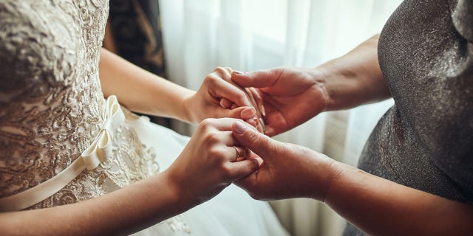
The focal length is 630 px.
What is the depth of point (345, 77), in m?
0.89
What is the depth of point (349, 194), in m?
0.72
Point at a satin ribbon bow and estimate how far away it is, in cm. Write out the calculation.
Location: (104, 136)
Endpoints: (90, 169), (116, 96)
Size in the image = √((116 - 90)² + (169 - 96)²) = 77 px
Actual size ≈ 9.5 cm
Distance from the camera = focal length · actual size / size in the image = 630 · 9.5 / 77 = 77.7 cm
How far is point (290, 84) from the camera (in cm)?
89.2
